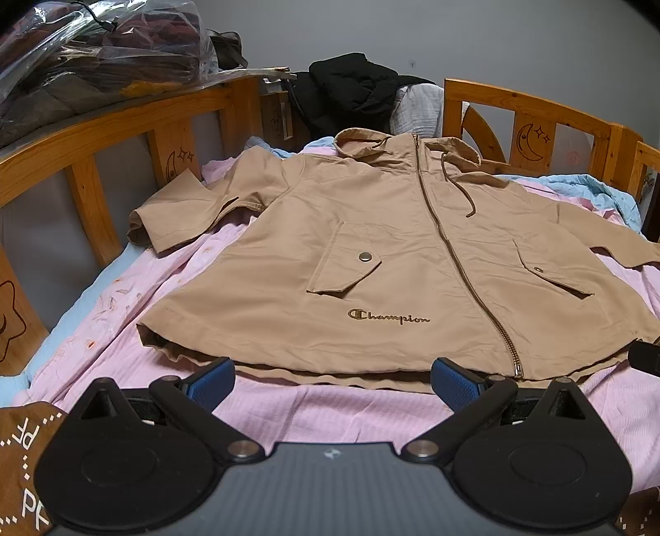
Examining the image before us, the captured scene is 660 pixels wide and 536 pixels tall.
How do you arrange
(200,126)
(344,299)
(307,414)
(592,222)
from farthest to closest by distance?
(200,126) → (592,222) → (344,299) → (307,414)

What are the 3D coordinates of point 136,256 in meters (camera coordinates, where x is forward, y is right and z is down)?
(0.378, -0.287, -0.038)

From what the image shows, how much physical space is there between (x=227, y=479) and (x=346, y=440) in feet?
0.469

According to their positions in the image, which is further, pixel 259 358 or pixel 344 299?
pixel 344 299

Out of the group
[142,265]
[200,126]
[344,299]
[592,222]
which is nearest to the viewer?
[344,299]

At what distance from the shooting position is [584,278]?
0.324 m

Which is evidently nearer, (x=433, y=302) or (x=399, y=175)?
(x=433, y=302)

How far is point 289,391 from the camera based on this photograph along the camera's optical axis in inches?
7.46

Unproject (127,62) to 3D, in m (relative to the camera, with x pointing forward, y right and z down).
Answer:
(0.279, -0.303, -0.325)

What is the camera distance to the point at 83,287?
0.350 m

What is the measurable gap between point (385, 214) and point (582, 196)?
22.74 inches

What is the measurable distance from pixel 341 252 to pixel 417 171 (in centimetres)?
32.3

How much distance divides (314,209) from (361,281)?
15.8 centimetres

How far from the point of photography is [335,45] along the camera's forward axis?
1778 millimetres

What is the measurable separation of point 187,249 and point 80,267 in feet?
0.635

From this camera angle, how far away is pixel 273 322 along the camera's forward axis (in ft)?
0.814

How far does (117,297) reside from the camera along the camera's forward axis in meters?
0.296

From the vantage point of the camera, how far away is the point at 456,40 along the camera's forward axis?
156.1 cm

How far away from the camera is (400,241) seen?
40.1 cm

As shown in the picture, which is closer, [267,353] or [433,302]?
[267,353]

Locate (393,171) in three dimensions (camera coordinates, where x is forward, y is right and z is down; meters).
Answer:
(0.582, 0.121, -0.224)

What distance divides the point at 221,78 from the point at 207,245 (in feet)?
1.293

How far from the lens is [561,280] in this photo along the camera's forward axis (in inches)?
12.50
